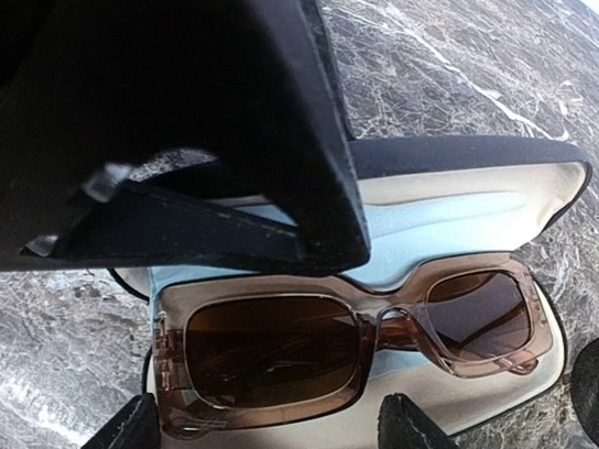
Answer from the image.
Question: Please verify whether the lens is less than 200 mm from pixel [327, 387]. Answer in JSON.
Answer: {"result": true}

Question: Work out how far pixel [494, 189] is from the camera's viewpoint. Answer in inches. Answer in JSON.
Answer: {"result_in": 4.3}

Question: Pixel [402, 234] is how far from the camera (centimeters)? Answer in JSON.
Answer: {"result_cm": 11.8}

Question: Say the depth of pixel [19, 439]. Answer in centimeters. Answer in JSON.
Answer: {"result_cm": 9.7}

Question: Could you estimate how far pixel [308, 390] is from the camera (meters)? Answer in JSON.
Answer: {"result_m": 0.101}

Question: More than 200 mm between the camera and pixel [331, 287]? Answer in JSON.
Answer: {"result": false}

